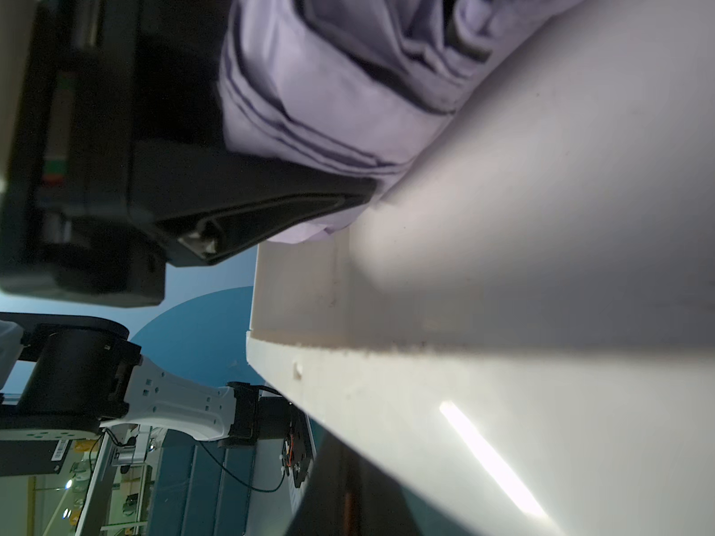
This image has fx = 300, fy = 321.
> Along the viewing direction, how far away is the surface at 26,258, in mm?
Somewhere near 59 millimetres.
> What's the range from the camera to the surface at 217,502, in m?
Maybe 0.824 metres.
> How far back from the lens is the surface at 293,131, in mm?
67 millimetres, roughly.
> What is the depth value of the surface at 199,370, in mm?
I'd estimate 811 millimetres.
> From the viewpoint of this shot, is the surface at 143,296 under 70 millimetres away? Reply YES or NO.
NO
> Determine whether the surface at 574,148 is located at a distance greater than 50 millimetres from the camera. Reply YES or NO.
YES
